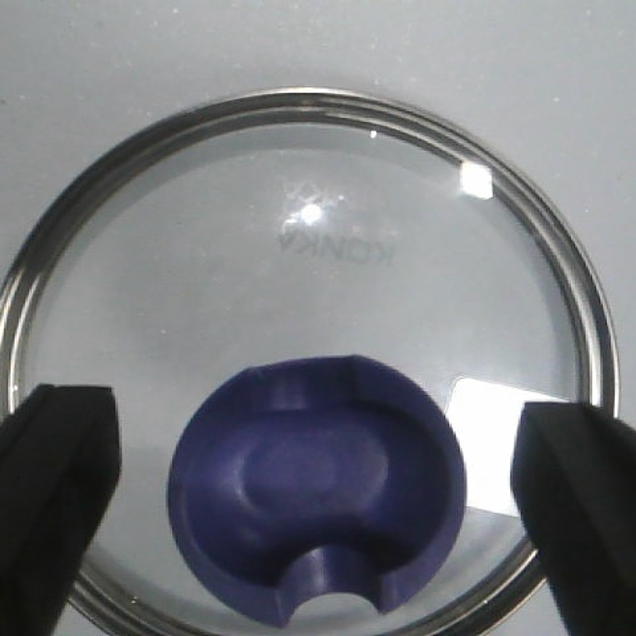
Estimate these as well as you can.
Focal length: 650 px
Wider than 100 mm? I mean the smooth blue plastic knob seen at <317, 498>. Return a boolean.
false
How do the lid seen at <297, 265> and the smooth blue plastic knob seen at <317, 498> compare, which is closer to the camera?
the smooth blue plastic knob
